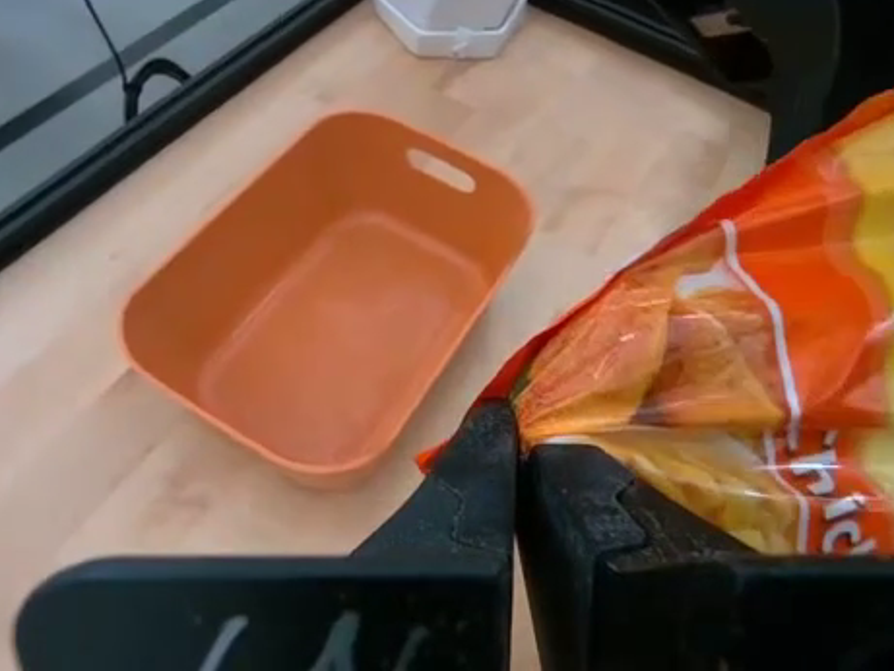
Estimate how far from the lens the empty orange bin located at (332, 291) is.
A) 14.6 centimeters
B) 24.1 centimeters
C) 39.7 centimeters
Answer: C) 39.7 centimeters
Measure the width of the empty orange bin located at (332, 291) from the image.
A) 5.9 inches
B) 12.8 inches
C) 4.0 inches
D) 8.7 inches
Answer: A) 5.9 inches
